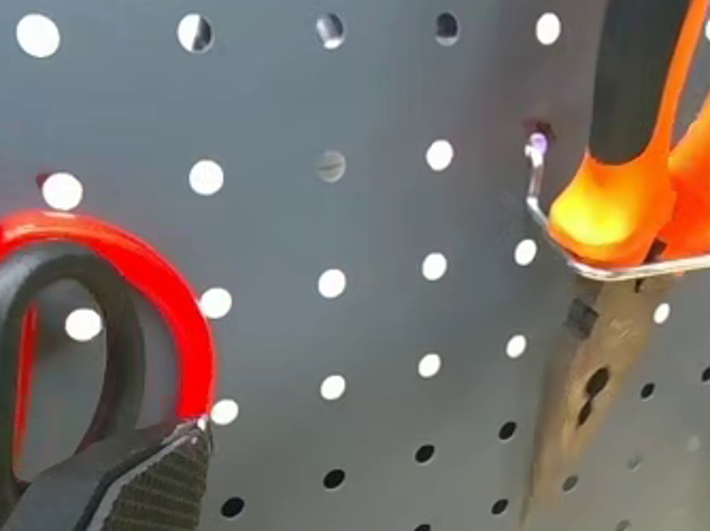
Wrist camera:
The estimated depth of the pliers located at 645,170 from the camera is 147 mm.
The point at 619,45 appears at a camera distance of 132 mm.
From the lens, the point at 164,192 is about 149 mm away.
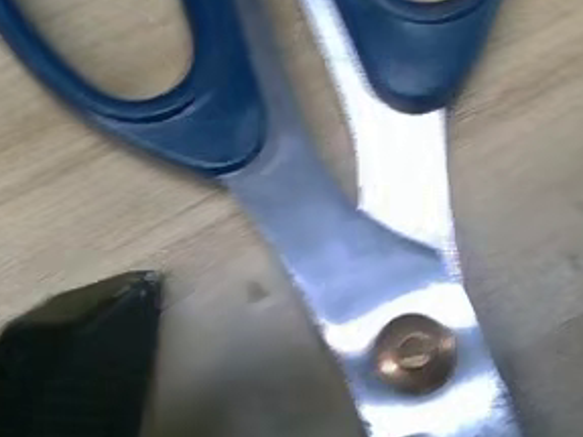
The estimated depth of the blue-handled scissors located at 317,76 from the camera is 113 mm.
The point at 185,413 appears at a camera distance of 104 mm.
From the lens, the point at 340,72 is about 111 mm away.
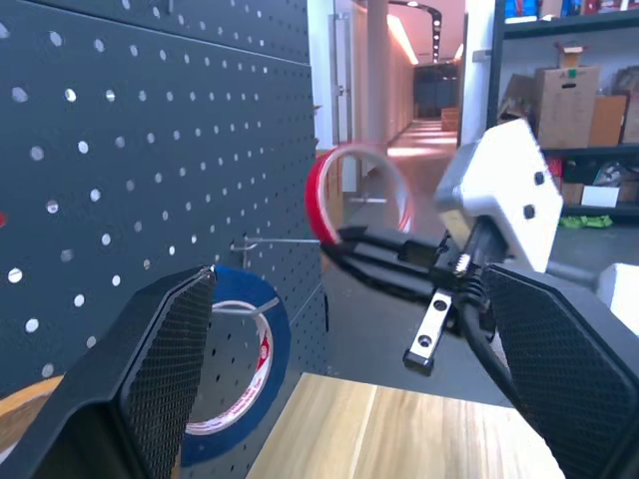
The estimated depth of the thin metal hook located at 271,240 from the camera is 400 mm.
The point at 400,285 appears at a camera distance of 177 mm.
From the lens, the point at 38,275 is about 180 mm away.
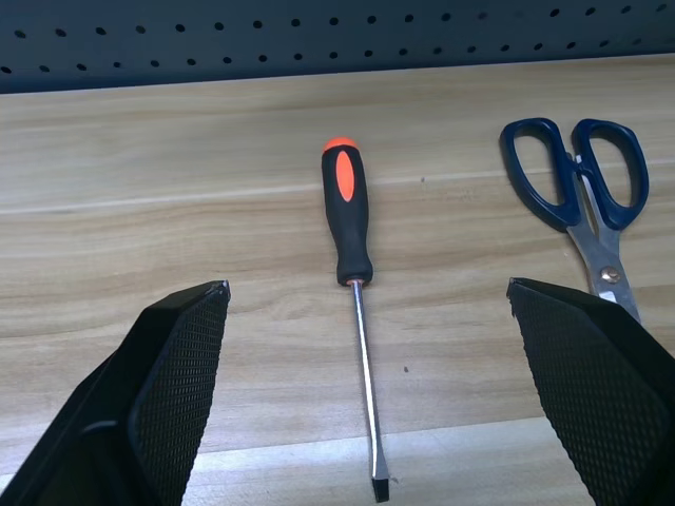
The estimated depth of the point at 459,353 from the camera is 203 mm.
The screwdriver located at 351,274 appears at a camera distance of 210 mm.
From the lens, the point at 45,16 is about 271 mm away.
